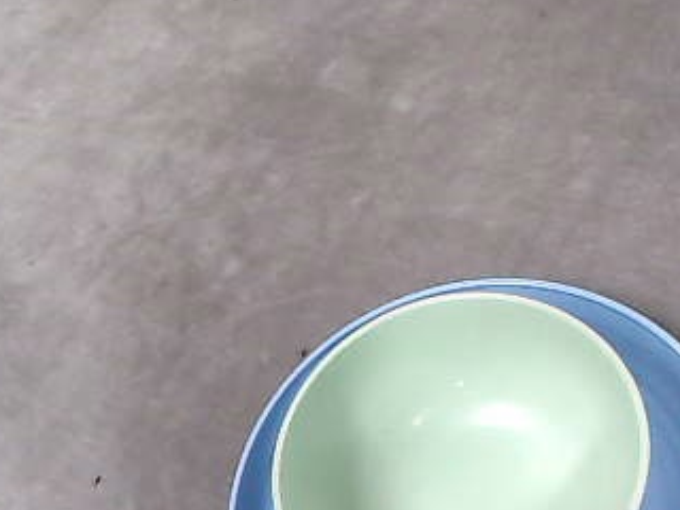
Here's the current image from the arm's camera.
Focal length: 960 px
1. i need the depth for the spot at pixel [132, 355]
About 505 millimetres
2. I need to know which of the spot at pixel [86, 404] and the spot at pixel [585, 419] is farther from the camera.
The spot at pixel [86, 404]
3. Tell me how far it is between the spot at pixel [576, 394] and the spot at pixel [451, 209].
About 143 millimetres
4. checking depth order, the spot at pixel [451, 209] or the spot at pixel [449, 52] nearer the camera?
The spot at pixel [451, 209]
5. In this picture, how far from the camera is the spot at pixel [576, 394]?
About 376 millimetres
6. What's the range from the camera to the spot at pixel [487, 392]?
About 407 millimetres
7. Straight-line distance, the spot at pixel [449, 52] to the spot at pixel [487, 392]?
About 236 millimetres
